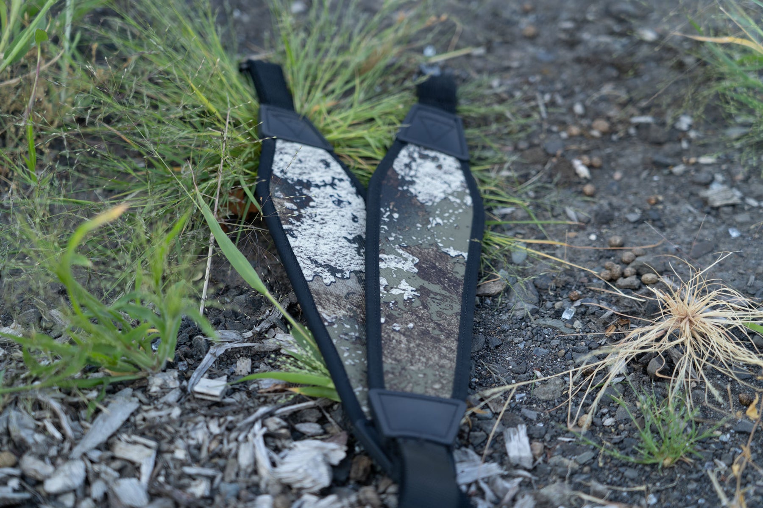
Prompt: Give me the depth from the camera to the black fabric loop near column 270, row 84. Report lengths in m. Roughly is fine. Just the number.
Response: 0.64

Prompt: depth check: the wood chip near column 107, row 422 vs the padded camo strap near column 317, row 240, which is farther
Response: padded camo strap

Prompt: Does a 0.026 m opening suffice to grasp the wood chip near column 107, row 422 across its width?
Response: yes

